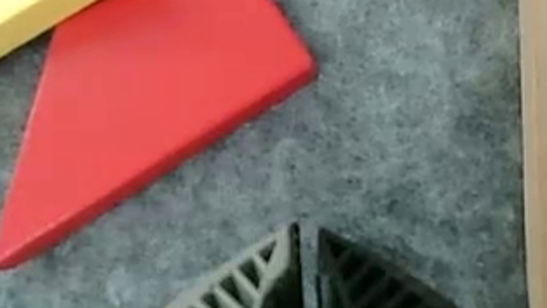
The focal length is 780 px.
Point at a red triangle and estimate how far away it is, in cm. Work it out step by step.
Location: (189, 51)
Edge pixels: (56, 31), (281, 99)
Span in the image = √((281 − 56)² + (99 − 31)²) = 235 px
Physical span ≈ 4.4 cm
Distance from the camera = focal length × physical span ÷ span in the image = 780 × 4.4 ÷ 235 = 14.6 cm
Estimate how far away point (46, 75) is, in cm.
14.6
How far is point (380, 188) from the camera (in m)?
0.152
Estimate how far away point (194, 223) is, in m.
0.148
